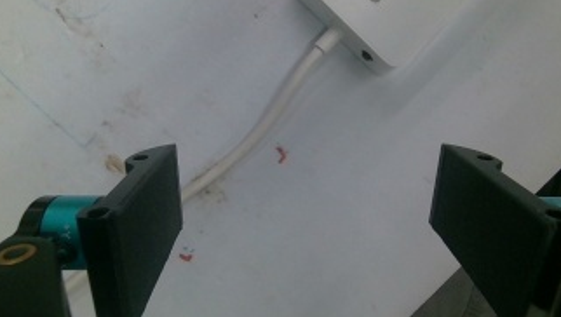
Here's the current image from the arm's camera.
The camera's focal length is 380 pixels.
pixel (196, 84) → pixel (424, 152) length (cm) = 16
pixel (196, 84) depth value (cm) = 25
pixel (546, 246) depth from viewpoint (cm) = 7
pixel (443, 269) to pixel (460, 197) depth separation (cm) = 16
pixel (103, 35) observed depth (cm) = 25
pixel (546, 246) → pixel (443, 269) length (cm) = 21
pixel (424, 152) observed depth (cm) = 26
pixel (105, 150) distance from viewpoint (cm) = 25
